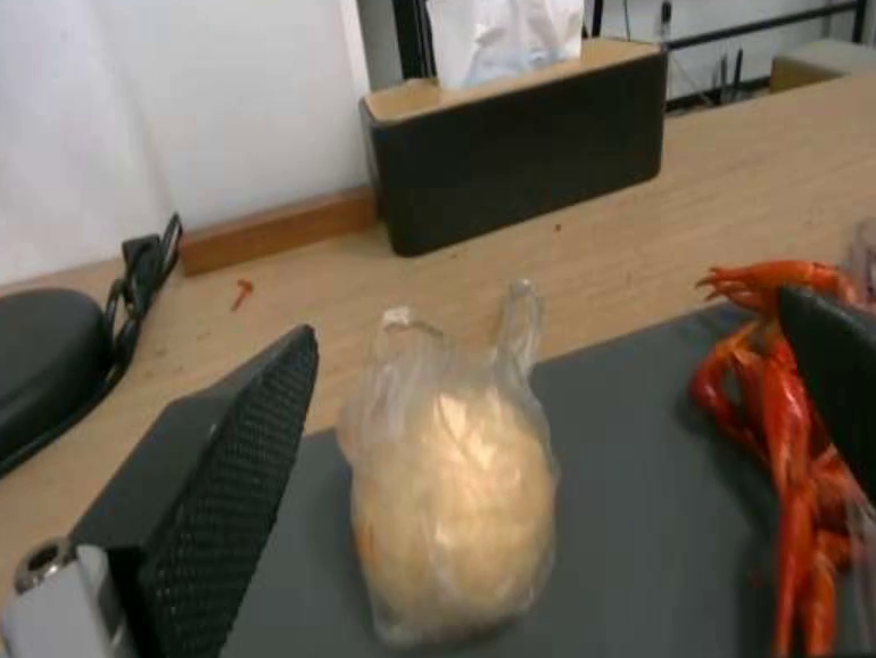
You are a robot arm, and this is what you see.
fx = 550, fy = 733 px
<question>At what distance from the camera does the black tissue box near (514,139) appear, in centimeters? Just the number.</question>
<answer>38.4</answer>
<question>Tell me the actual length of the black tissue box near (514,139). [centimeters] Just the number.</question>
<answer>21.9</answer>
